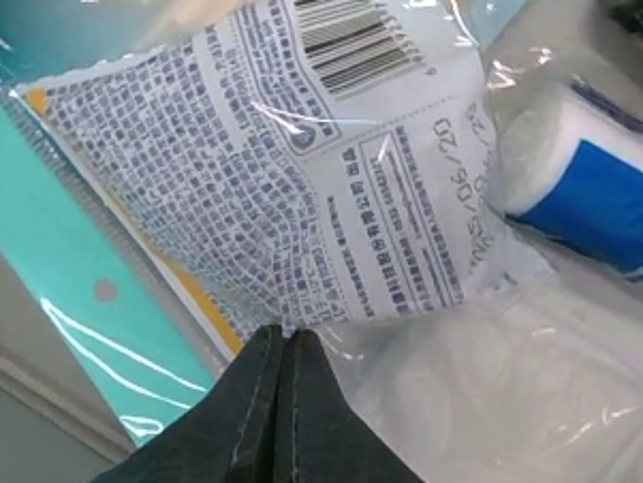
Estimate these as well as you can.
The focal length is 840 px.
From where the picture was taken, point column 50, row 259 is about 0.149 metres away.
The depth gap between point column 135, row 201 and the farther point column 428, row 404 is 0.058 metres.
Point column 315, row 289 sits 0.132 metres from the camera.
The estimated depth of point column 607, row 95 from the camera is 0.191 metres.
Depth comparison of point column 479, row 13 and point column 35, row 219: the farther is point column 479, row 13.
